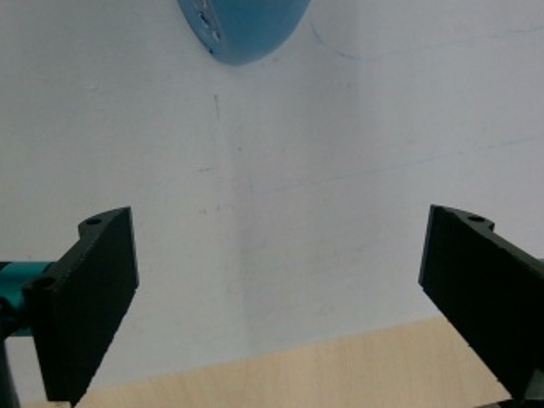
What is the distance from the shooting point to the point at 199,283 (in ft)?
0.816

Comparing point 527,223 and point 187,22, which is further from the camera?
point 527,223

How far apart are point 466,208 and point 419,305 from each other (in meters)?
0.079

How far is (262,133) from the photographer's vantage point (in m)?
0.233

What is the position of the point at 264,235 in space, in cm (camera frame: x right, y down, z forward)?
(-0.6, 2.1, 25.0)

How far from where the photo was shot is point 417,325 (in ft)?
0.960

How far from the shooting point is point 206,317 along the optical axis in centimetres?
25.6

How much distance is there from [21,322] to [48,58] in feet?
0.611

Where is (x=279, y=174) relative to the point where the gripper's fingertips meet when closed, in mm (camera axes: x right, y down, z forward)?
(6, -26, 129)

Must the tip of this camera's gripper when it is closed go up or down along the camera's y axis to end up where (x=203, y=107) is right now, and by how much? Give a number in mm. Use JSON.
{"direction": "up", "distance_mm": 65}

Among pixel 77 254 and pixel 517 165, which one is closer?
pixel 77 254

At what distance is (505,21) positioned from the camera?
0.248m

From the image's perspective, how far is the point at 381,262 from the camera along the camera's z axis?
0.273m

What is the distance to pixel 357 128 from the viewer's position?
245 mm

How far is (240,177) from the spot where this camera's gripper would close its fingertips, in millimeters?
128

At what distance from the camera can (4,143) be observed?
8.02 inches

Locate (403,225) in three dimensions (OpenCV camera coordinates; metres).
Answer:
(0.092, 0.015, 0.269)

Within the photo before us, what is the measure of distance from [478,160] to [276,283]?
164 mm

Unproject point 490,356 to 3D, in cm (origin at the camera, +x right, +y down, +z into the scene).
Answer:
(4.7, 3.3, 8.4)

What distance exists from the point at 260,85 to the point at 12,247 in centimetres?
18.6

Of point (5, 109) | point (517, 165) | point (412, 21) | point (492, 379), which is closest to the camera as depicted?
point (5, 109)

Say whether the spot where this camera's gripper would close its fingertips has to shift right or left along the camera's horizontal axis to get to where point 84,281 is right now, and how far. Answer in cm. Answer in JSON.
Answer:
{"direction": "left", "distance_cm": 3.7}

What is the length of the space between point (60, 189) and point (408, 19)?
0.239 m

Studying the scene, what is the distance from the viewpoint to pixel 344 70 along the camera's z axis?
0.235 m

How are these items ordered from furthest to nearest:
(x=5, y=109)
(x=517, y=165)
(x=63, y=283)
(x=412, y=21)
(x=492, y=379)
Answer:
(x=492, y=379)
(x=517, y=165)
(x=412, y=21)
(x=5, y=109)
(x=63, y=283)

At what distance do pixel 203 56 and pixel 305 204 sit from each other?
113 millimetres

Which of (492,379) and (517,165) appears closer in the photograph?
(517,165)
